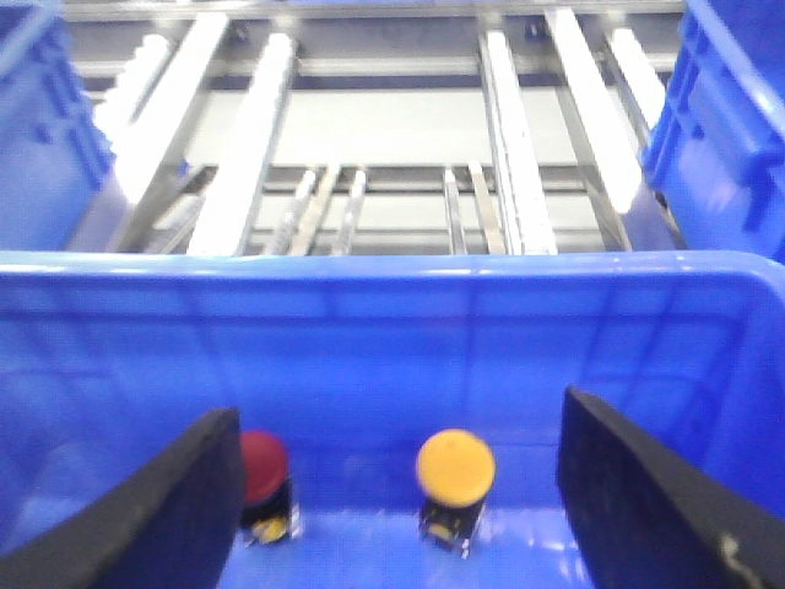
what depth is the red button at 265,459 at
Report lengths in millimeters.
Around 303 mm.
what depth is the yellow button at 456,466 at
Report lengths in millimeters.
Around 295 mm.
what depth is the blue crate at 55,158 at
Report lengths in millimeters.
Around 501 mm.
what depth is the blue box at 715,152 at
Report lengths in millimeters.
Around 436 mm.
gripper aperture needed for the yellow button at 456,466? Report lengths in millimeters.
I'd say 38 mm.
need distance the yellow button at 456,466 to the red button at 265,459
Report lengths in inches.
~3.8 in
